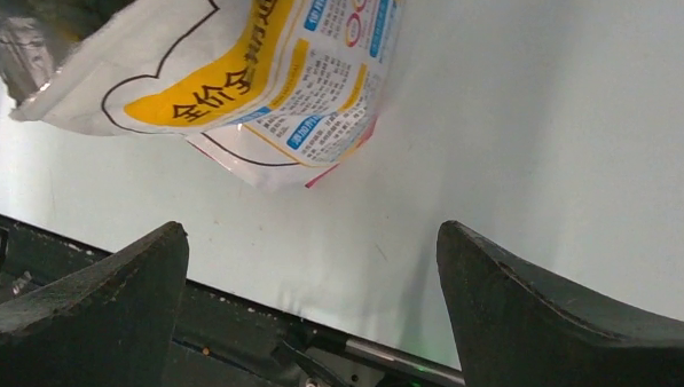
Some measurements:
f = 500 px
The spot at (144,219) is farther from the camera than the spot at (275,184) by 20 cm.
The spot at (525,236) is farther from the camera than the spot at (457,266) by 27 cm.
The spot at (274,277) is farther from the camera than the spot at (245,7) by 28 cm.
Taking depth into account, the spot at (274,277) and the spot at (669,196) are 33 cm apart.
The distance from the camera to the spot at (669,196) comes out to 37 cm.
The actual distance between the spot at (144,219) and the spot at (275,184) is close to 26 cm.
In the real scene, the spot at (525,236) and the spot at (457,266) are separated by 29 cm, point to point.
